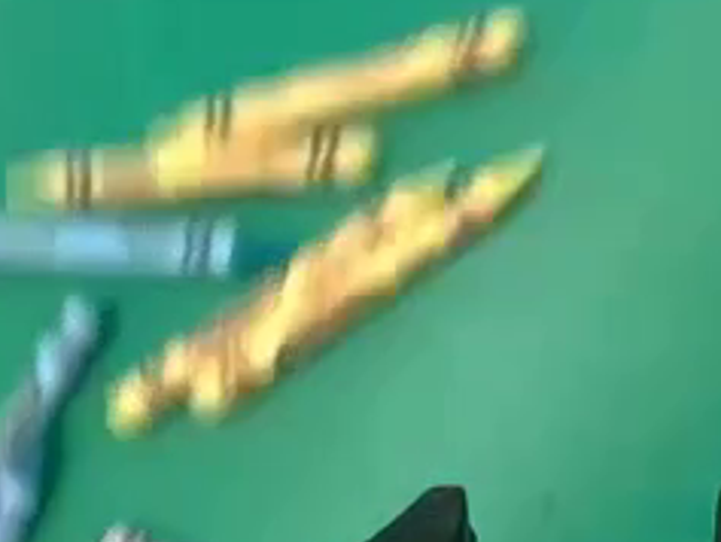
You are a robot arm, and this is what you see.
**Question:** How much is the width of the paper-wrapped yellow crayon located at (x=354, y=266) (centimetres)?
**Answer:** Close to 1.9 cm.

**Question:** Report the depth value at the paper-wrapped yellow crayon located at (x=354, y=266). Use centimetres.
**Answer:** I'd say 22.3 cm.

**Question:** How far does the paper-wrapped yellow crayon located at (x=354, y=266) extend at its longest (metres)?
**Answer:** 0.112 m, roughly.

